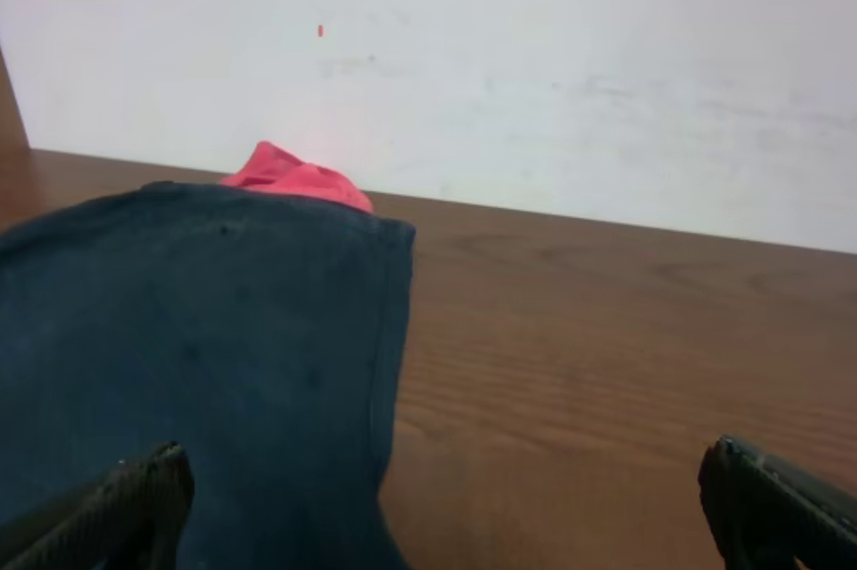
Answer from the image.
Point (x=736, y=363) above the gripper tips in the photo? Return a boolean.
True
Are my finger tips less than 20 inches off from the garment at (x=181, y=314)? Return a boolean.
True
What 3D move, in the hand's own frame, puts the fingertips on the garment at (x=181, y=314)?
5.8 inches left, 3.1 inches down, 7.4 inches forward
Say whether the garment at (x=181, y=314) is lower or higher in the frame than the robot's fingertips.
Higher
